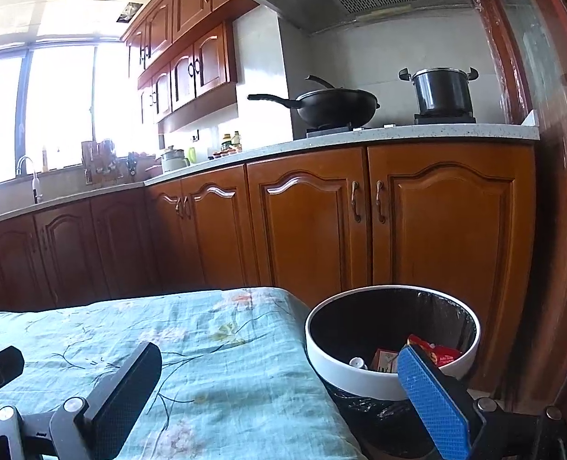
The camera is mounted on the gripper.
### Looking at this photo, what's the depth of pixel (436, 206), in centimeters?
Roughly 59.2 cm.

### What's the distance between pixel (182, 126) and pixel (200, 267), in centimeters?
approx 125.4 cm

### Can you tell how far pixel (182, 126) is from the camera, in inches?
76.6 in from the camera.

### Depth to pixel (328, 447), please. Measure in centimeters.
Somewhere near 14.5 cm.

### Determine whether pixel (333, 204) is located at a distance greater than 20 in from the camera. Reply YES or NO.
YES

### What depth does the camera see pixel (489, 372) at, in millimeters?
Depth: 540 mm.

